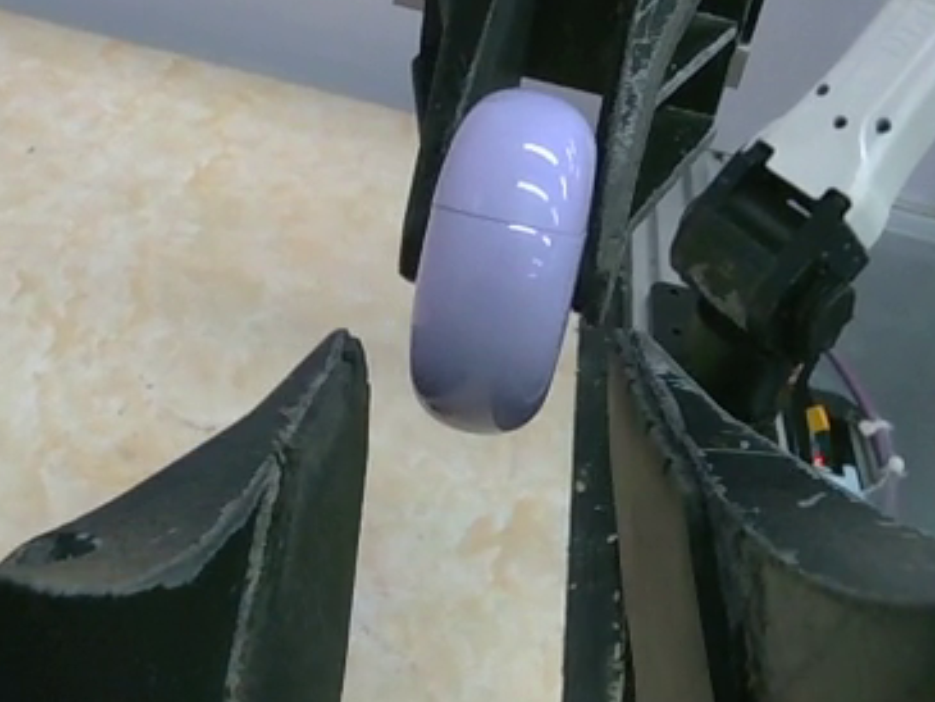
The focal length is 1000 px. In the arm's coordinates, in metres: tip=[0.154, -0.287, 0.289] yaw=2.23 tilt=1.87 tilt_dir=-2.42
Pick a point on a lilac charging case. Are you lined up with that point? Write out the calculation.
Lilac charging case: pixel (503, 249)
Where the gripper would land if it went straight down: (490, 355)
Offset right in the image ≈ -0.004 m
Offset up in the image ≈ -0.015 m, ignoring height (the point only appears above the landing spot because of the viewpoint)
Image right, in the arm's axes = (cos(yaw), sin(yaw)) = (cos(2.23), sin(2.23)) = (-0.612, 0.790)
Image up, in the arm's axes = (-sin(yaw), cos(yaw)) = (-0.790, -0.612)
Move = offset right * image right + offset up * image up = -0.004 * (-0.612, 0.790) + (-0.015) * (-0.790, -0.612) = (0.014, 0.006) m
New position = tip + move = (0.154, -0.287) + (0.014, 0.006) = (0.168, -0.281) m
Distance to move = sqrt(0.014^2 + 0.006^2) = 0.015 m
Lined up (within 0.02 m)? 0.015 < 0.02, so yes
